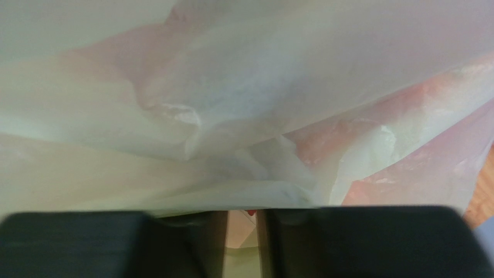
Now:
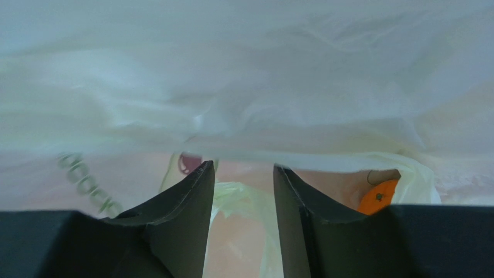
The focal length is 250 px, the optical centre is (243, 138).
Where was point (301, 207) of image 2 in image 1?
on the gripper
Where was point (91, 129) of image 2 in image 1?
out of view
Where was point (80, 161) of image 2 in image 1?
out of view
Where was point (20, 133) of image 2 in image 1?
out of view
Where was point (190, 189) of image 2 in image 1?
on the gripper
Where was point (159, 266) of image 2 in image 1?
on the gripper
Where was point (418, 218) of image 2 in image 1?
on the gripper
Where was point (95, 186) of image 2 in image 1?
out of view
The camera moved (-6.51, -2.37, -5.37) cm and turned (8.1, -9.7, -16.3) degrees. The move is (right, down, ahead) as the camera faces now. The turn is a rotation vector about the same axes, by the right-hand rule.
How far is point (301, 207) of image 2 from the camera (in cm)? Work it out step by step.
In image 1: it moves with the camera, so can't triangulate
Depth ≈ 7.9 cm
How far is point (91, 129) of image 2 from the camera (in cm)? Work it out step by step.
In image 1: out of view, so can't triangulate
Depth ≈ 25.8 cm
